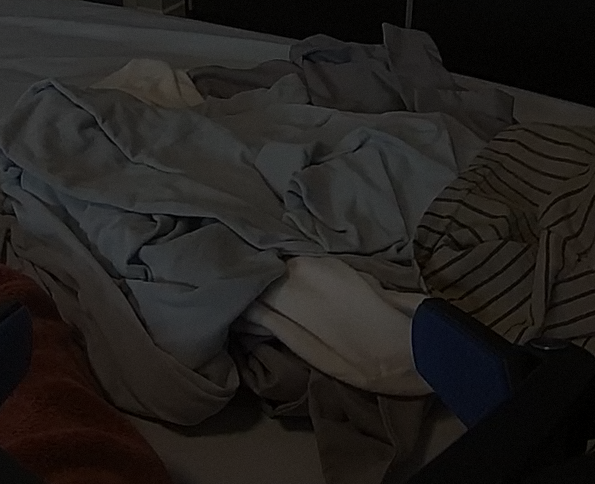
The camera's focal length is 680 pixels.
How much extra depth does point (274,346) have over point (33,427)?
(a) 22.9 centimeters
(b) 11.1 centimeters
b
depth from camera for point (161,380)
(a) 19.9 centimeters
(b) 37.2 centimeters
b
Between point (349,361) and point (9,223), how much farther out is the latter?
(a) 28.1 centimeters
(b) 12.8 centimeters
b
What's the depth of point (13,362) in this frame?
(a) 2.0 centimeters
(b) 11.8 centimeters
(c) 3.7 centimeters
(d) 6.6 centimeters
b
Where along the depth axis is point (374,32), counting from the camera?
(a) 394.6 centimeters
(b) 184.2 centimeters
b
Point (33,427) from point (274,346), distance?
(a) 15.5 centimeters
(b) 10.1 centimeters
a
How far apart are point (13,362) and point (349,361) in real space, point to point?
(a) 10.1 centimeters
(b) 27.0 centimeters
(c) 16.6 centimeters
b
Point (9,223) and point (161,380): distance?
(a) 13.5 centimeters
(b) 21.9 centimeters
b
